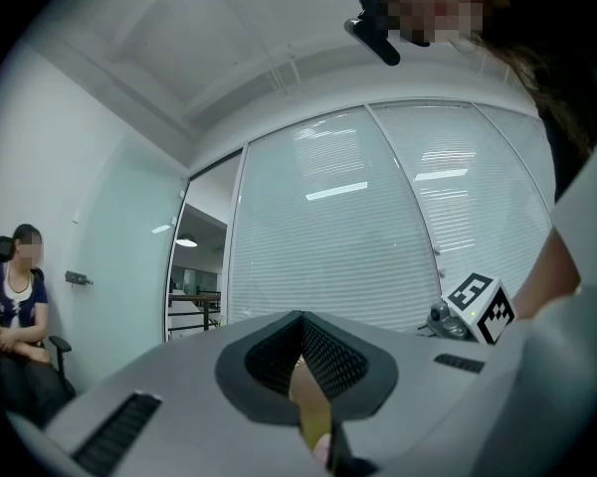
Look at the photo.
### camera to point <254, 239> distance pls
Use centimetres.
Somewhere near 87.9 centimetres.

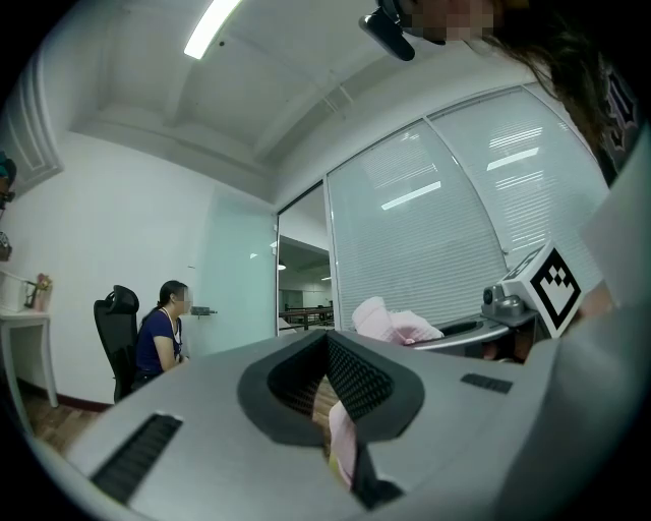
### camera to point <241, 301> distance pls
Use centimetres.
Somewhere near 150.0 centimetres.

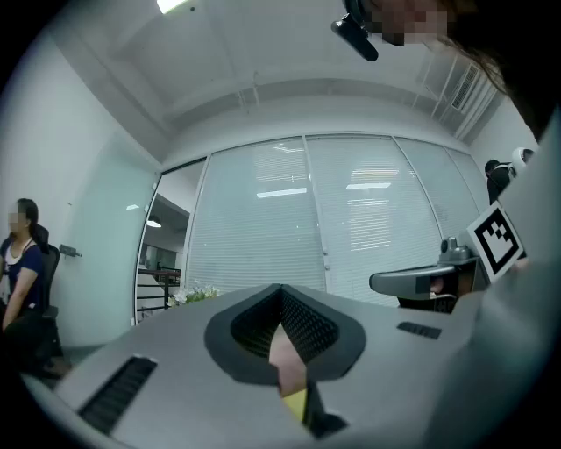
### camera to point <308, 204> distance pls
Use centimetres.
Somewhere near 100.4 centimetres.

